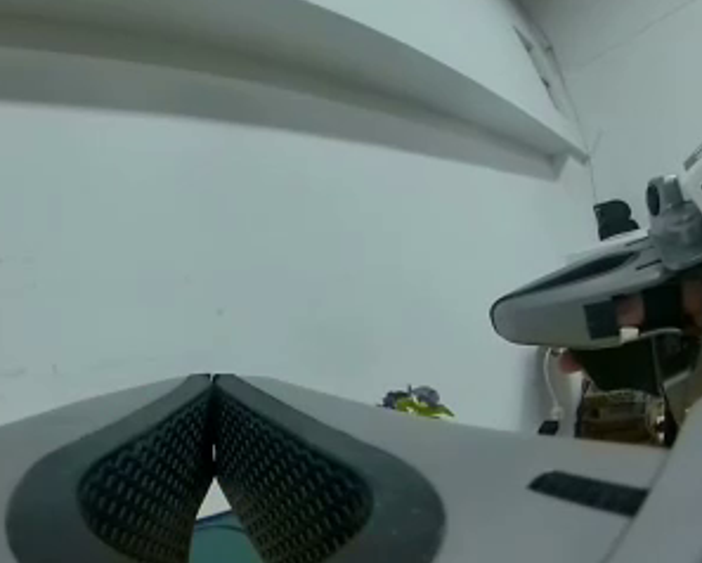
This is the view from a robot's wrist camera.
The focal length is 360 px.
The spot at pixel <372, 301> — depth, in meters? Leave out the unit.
0.702

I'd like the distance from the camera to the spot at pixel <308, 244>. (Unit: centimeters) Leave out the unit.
60.3

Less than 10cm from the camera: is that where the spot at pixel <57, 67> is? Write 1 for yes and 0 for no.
0

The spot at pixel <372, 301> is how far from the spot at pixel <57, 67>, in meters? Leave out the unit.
0.660

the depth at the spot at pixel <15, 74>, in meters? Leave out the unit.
0.269

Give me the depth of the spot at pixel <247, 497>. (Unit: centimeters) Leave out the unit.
9.8

